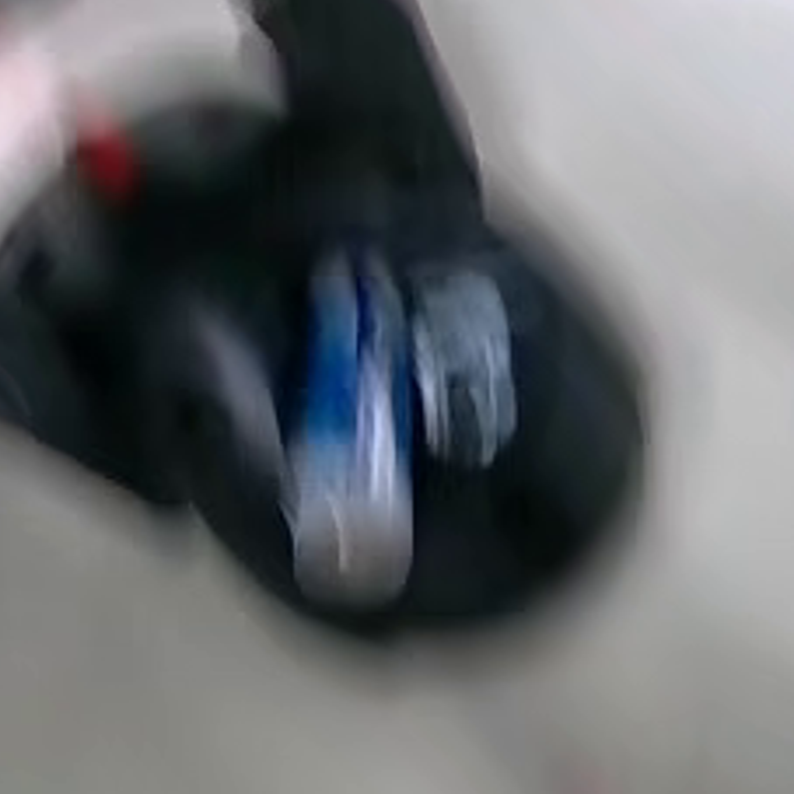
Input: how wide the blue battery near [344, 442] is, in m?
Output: 0.015 m.
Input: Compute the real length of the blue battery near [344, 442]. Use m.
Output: 0.045 m.
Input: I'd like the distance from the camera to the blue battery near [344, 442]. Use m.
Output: 0.166 m.
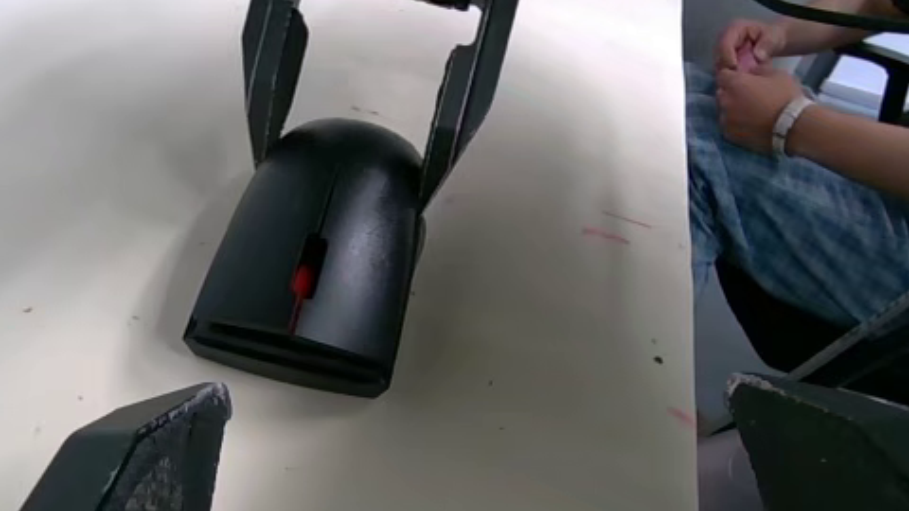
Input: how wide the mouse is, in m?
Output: 0.057 m.
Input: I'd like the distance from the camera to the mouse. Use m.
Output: 0.195 m.
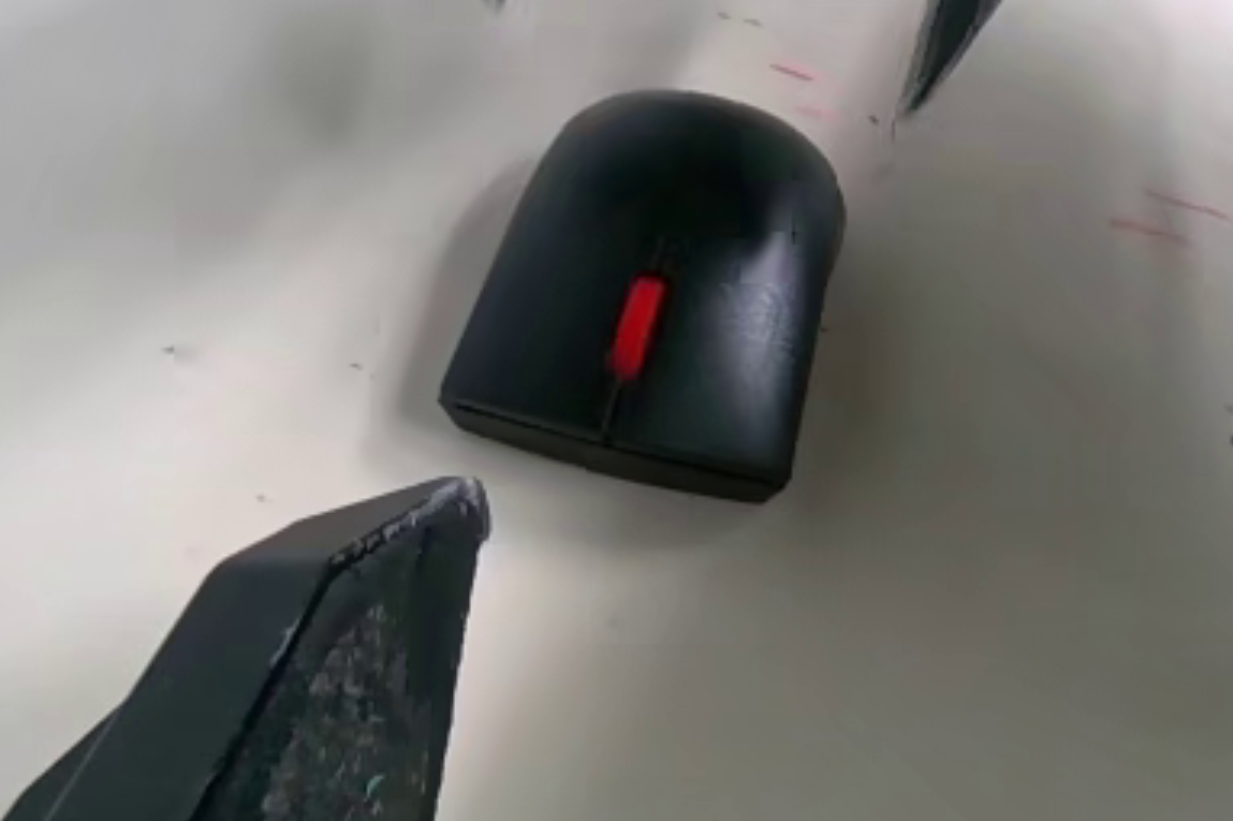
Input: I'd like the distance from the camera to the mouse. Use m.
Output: 0.200 m.
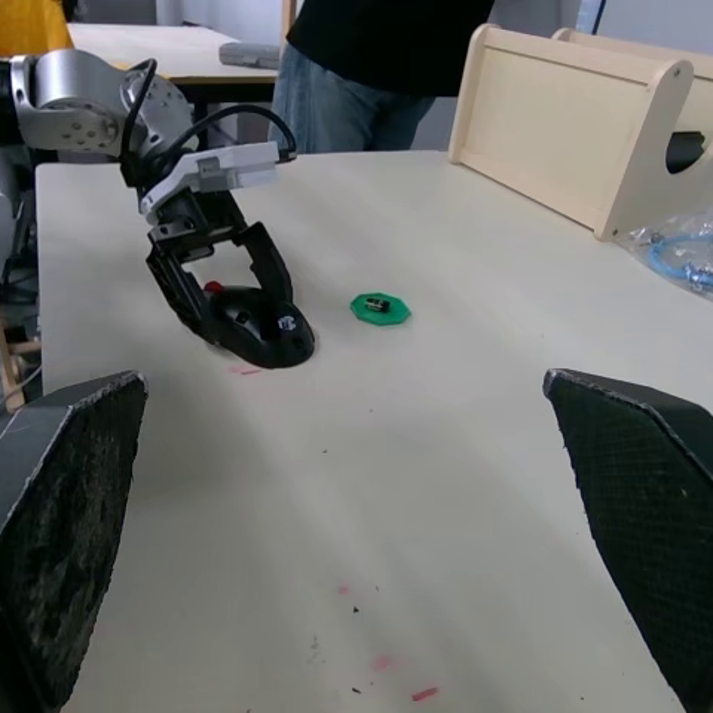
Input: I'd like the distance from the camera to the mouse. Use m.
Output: 0.400 m.
